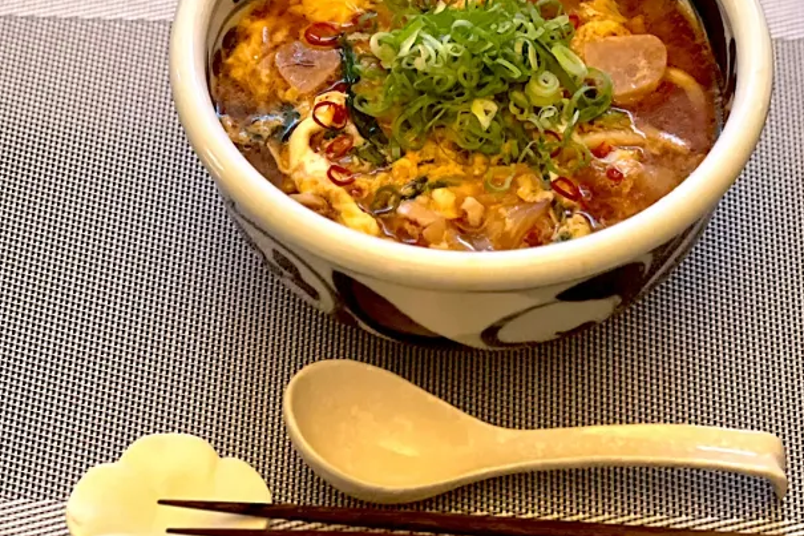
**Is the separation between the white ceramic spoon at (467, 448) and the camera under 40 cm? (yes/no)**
no

